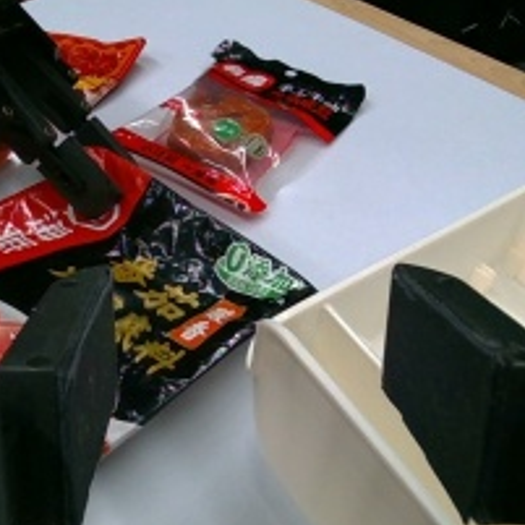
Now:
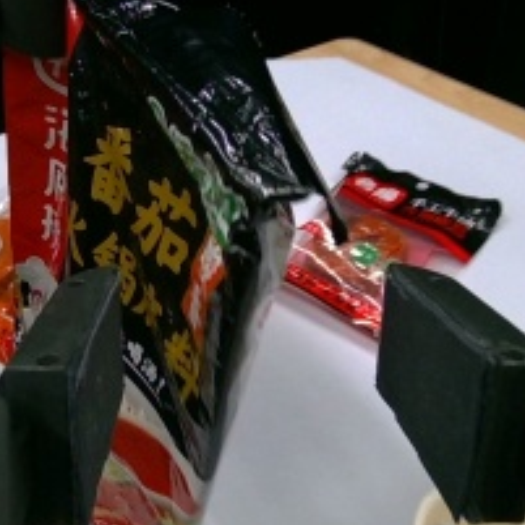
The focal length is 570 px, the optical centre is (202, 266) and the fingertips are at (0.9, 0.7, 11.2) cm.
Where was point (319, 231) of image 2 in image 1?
[181, 107]
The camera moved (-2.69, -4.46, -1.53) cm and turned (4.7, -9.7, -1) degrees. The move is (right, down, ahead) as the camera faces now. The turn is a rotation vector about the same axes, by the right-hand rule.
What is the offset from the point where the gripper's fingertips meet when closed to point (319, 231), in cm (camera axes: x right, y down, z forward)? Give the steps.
Same point in image 1: (181, 107)
Lens distortion: small
With the camera's turn undone = (181, 107) rotated by (-4.7, 9.7, 1) degrees = (280, 156)
Shift in y = 156 − 231 = -75 px
Pixels from centre = 156 − 266 = -110 px
Depth = (focal length × move down − pixels from centre × move ahead) ÷ shift = (570 × (-4.46) − (-110) × (-1.53)) ÷ (-75) = (-2542.2 − 168.3) ÷ (-75) = -2710.5 ÷ (-75) = 36.1 cm
Right of the camera = (x − centre x) × depth ÷ focal length = (319 − 202) × 36.1 ÷ 570 = 7.4 cm
Down from the camera = (y − centre y) × depth ÷ focal length = (231 − 266) × 36.1 ÷ 570 = -2.2 cm
Offset = (right, down, depth) − fingertips = (7.4, -2.2, 36.1) − (0.9, 0.7, 11.2) = (6.5, -2.9, 24.9) cm
Between the fingers? no
